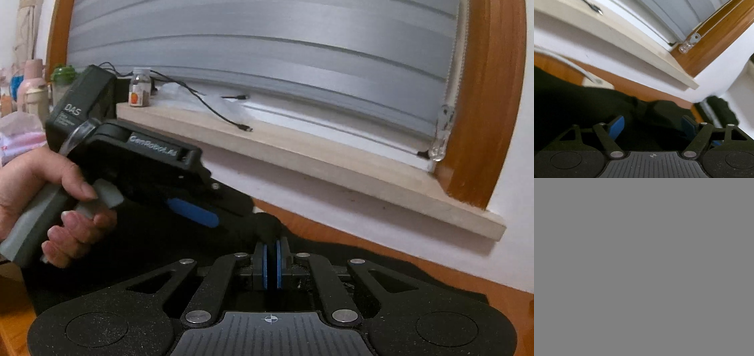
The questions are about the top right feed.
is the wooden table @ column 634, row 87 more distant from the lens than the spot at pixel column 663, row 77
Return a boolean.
False
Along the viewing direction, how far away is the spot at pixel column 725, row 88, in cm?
It's 77 centimeters away.
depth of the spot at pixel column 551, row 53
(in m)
The camera is 0.18 meters from the spot at pixel column 551, row 53.
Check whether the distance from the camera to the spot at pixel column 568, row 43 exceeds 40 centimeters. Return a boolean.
False
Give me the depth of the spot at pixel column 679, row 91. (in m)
The camera is 0.51 meters from the spot at pixel column 679, row 91.
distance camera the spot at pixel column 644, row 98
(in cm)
The camera is 35 centimeters from the spot at pixel column 644, row 98.
